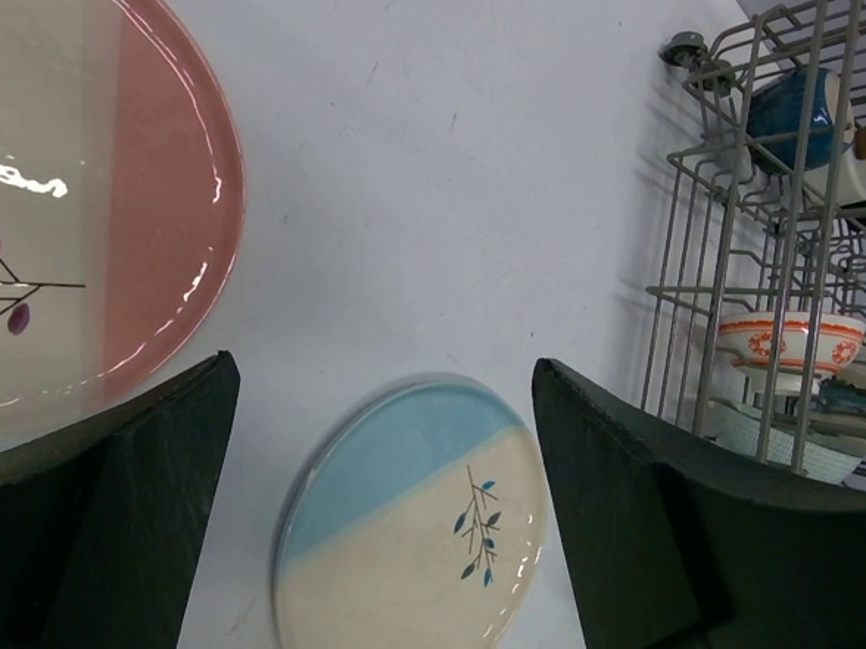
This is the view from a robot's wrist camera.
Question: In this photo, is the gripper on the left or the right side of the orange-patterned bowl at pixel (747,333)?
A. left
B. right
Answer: A

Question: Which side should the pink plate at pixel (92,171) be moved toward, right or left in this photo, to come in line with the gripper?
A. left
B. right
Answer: B

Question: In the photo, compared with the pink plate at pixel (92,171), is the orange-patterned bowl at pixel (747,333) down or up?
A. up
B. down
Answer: B

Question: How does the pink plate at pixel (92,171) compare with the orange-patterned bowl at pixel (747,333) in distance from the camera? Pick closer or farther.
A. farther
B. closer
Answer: B

